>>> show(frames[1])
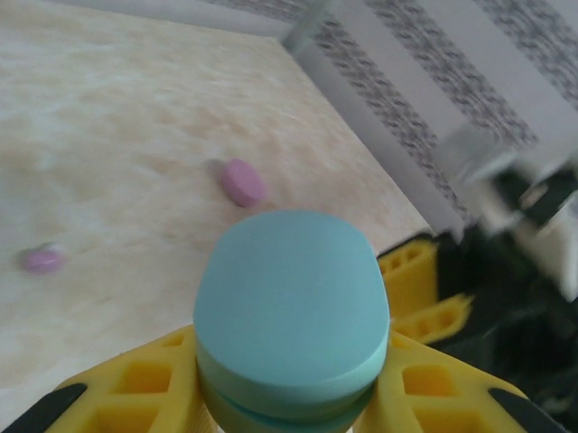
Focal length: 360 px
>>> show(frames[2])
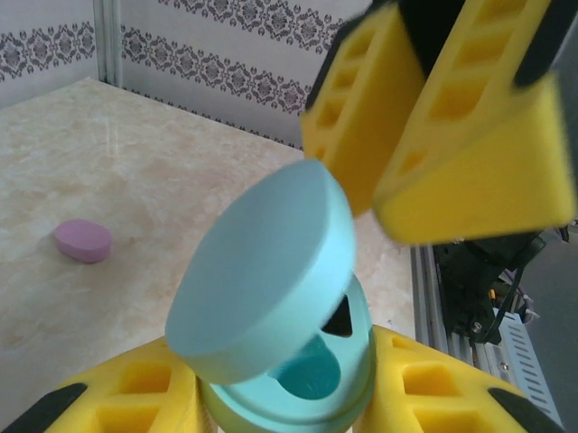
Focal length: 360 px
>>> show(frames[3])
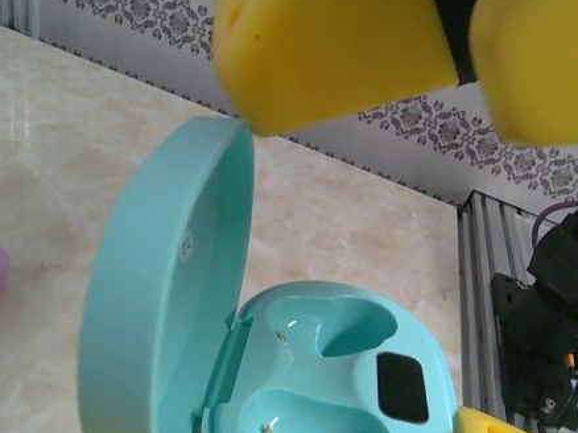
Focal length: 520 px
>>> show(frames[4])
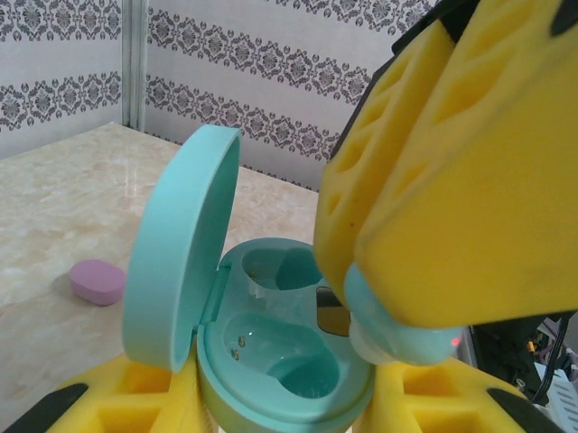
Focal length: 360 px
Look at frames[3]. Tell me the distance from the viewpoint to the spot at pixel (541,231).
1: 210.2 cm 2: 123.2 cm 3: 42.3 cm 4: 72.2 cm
4
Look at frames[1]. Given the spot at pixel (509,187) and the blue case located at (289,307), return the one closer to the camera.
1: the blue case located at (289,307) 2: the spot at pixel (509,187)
1
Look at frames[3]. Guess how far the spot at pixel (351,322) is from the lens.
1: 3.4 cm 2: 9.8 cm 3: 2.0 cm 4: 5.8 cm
2
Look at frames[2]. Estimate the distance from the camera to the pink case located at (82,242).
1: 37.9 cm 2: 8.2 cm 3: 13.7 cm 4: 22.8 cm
1
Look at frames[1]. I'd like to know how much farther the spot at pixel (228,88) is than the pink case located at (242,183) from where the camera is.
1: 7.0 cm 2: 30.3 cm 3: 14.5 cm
3
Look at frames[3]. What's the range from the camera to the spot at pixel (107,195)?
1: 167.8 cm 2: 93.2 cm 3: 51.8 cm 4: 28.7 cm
3
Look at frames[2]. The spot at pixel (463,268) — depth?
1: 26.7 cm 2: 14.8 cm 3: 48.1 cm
3
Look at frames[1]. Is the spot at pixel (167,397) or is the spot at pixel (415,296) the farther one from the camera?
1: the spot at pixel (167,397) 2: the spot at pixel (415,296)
2
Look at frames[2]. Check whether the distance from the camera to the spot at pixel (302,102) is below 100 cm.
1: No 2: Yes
2
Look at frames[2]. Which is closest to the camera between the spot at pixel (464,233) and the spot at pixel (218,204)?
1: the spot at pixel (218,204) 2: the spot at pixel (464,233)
2
